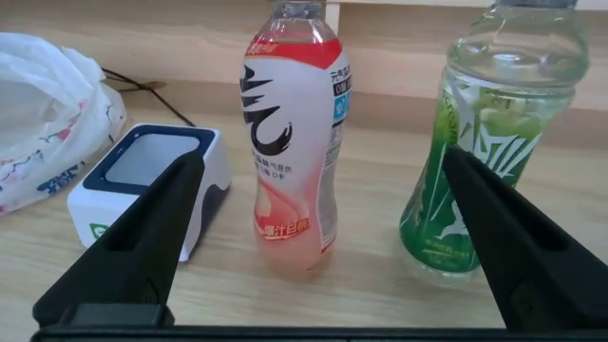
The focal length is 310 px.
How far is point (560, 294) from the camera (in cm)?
6.7
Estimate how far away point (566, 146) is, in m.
0.417
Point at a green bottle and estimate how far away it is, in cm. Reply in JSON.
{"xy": [484, 123], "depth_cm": 16.5}
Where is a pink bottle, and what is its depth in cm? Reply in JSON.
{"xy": [295, 142], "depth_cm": 17.2}
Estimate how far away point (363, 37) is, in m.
0.499
